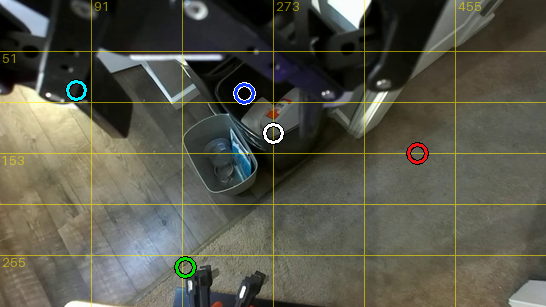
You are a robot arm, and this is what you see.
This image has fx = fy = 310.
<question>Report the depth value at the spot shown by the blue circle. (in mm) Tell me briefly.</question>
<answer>I'd say 1041mm.</answer>
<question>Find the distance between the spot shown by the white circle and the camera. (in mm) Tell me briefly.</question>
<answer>1179mm from the camera.</answer>
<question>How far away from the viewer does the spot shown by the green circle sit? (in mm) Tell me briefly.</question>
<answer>Close to 1294mm.</answer>
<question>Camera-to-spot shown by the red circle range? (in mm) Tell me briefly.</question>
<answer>Estimated at 1367mm.</answer>
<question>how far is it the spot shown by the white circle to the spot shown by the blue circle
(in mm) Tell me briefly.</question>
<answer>roughly 211mm</answer>
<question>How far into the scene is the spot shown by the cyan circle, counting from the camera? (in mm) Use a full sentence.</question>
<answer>The camera is 114mm from the spot shown by the cyan circle.</answer>
